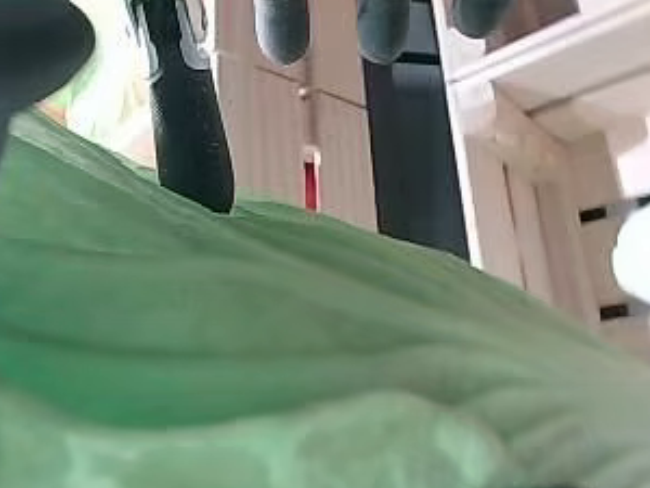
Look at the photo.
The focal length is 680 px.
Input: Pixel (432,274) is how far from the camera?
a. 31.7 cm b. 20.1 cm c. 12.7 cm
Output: c
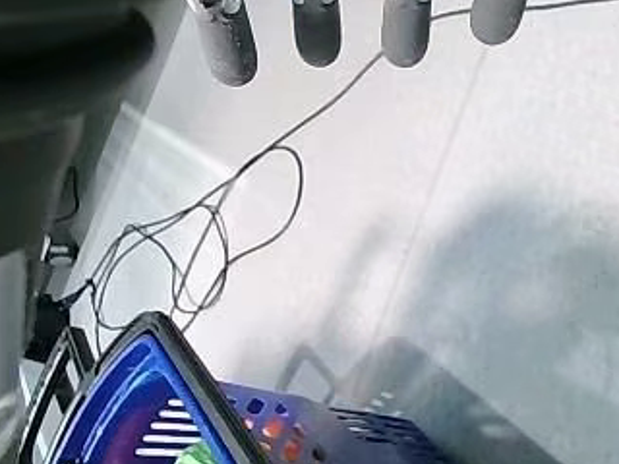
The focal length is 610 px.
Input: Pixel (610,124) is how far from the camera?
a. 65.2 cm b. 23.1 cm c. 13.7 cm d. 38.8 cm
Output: a
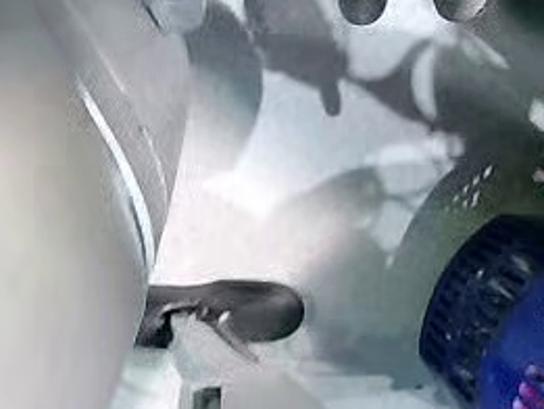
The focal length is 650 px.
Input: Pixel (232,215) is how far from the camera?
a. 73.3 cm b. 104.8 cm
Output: a
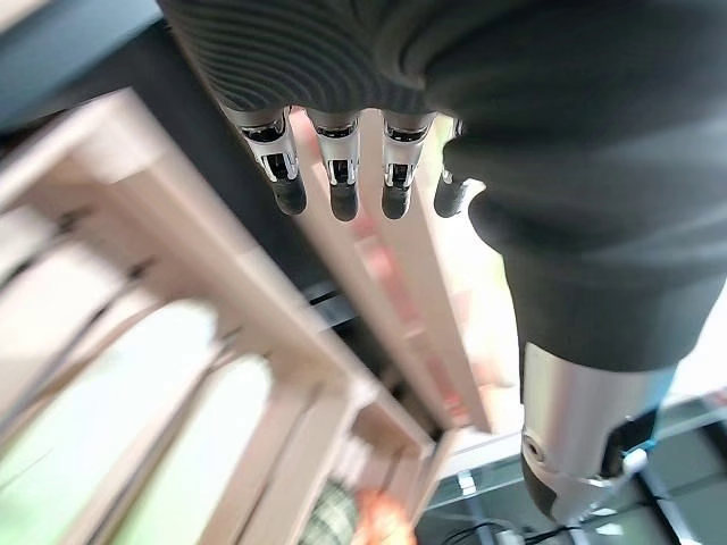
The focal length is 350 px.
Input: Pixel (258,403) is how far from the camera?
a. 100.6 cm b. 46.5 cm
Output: b
